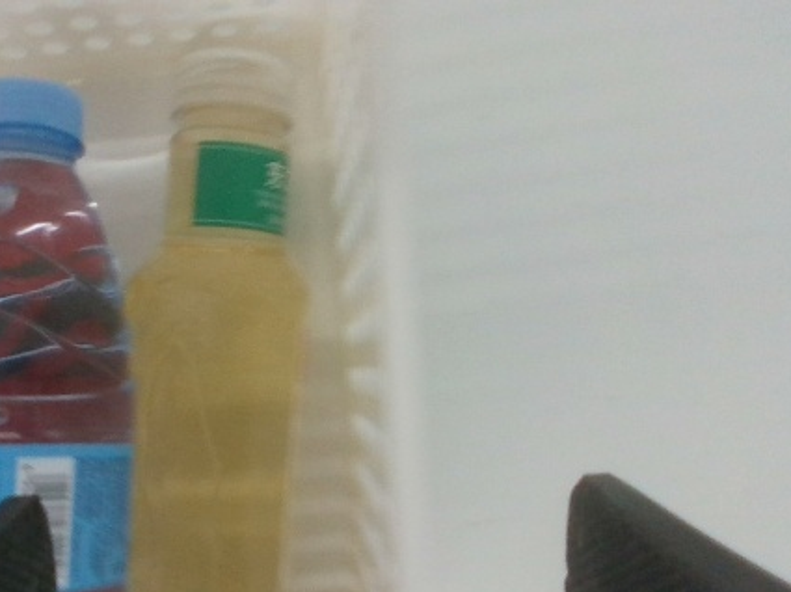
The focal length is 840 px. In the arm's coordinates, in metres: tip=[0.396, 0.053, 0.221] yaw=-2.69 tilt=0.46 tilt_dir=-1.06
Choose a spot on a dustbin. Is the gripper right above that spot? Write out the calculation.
Dustbin: at (356, 280)
Where the gripper would land: (324, 468)
Offset right in the picture ≈ 0.015 m
Offset up in the picture ≈ 0.070 m
Picture right, in the arm's axes = (cos(yaw), sin(yaw)) = (cos(-2.69), sin(-2.69)) = (-0.900, -0.436)
Picture up, in the arm's axes = (-sin(yaw), cos(yaw)) = (0.436, -0.900)
Move = offset right * picture right + offset up * picture up = 0.015 * (-0.900, -0.436) + 0.070 * (0.436, -0.900) = (0.017, -0.070) m
Target = tip + move = (0.396, 0.053) + (0.017, -0.070) = (0.413, -0.017) m
Distance to move = sqrt(0.017^2 + (-0.070)^2) = 0.072 m
Lined up (within 0.02 m)? 0.072 >= 0.02, so no
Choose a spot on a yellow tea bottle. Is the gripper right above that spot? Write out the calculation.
Yellow tea bottle: at (220, 429)
Where the gripper would land: (324, 468)
Offset right in the picture ≈ -0.028 m
Offset up in the picture ≈ 0.017 m
Picture right, in the arm's axes = (cos(yaw), sin(yaw)) = (cos(-2.69), sin(-2.69)) = (-0.900, -0.436)
Picture up, in the arm's axes = (-sin(yaw), cos(yaw)) = (0.436, -0.900)
Move = offset right * picture right + offset up * picture up = -0.028 * (-0.900, -0.436) + 0.017 * (0.436, -0.900) = (0.033, -0.003) m
Target = tip + move = (0.396, 0.053) + (0.033, -0.003) = (0.429, 0.050) m
Distance to move = sqrt(0.033^2 + (-0.003)^2) = 0.033 m
Lined up (within 0.02 m)? 0.033 >= 0.02, so no
